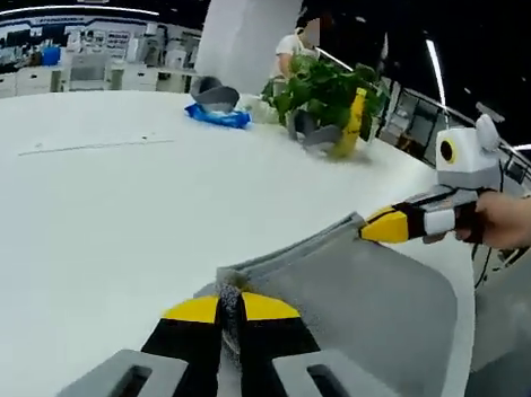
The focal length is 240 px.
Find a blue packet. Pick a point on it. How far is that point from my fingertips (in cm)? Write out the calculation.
Where the fingertips would meet: at (233, 277), depth: about 12.4 cm
Blue packet: at (236, 120), depth: about 62.6 cm
Ahead = object depth - fingertip depth = 62.6 - 12.4 = 50.2 cm
Right of the fingertips: about -0.1 cm
Down from the fingertips: about -22.7 cm
Distance = sqrt(ahead^2 + right^2 + down^2) = sqrt(50.2^2 + (-0.1)^2 + (-22.7)^2) = 55.1 cm
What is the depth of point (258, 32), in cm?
291.1
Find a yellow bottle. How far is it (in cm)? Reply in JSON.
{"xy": [344, 148], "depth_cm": 62.8}
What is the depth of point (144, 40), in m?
2.75
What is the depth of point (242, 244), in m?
0.23
